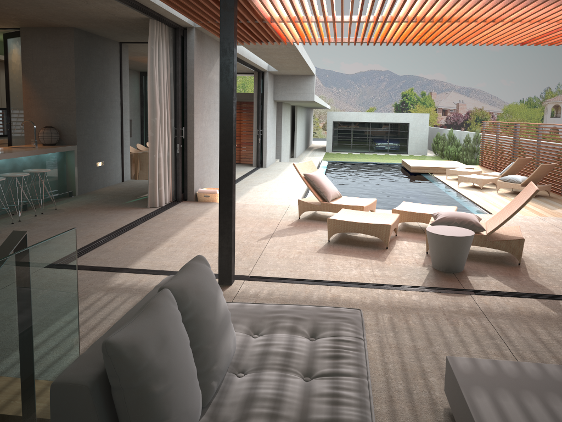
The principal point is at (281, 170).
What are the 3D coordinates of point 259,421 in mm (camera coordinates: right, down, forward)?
(-78, 930, 1799)

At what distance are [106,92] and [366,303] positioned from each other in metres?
7.52

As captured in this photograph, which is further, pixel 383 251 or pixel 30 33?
pixel 30 33

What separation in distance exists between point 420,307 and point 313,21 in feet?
13.8

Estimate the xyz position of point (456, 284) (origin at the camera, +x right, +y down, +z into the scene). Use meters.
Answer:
(1.64, 1.07, 4.54)

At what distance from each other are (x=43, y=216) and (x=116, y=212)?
995 mm

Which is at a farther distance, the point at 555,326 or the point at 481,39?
the point at 481,39

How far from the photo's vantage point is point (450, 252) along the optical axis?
4.82m

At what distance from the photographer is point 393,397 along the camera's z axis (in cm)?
266

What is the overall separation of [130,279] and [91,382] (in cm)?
315

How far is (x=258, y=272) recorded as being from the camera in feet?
15.6

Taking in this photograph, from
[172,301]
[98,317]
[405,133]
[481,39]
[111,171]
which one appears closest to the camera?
[172,301]

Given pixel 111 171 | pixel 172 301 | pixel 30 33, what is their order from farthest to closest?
1. pixel 111 171
2. pixel 30 33
3. pixel 172 301

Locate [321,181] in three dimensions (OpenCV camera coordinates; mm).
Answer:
(601, 169, 7231)

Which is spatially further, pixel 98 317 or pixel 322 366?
pixel 98 317

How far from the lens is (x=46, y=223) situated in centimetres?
651

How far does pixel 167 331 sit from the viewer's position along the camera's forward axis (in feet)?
5.23

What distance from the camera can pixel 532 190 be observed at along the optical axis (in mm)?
5301

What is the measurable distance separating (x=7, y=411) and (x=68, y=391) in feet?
2.20

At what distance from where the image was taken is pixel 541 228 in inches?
273

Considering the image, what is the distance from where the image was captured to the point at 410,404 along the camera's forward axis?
8.51ft

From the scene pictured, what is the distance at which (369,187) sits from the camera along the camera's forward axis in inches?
502

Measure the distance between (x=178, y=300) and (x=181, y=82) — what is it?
6820 mm
